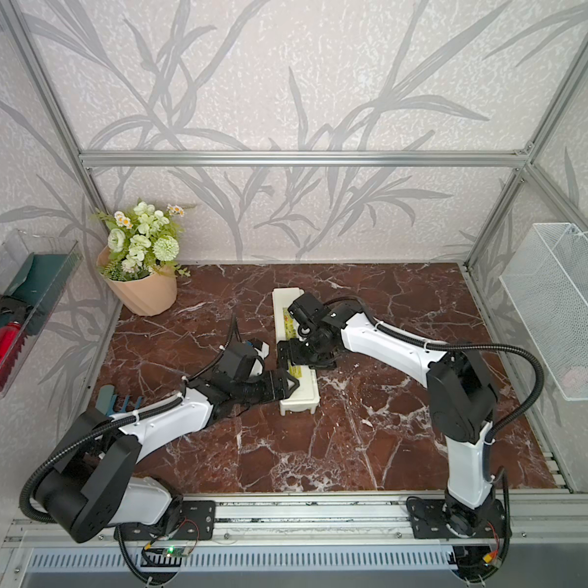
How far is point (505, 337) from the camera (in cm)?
109.0
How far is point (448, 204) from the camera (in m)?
1.106
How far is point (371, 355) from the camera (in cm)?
62.5
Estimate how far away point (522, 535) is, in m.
0.733
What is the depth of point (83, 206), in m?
1.021
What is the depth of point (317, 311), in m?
0.738
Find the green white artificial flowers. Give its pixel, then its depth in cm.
(142, 243), 88.0 cm
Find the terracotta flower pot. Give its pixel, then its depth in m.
(155, 293), 0.970 m
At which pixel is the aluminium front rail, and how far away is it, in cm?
(529, 521), 76.4 cm
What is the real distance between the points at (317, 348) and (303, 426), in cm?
24.3
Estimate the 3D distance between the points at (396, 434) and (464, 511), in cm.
23.2
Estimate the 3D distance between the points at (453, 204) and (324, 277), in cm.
45.5
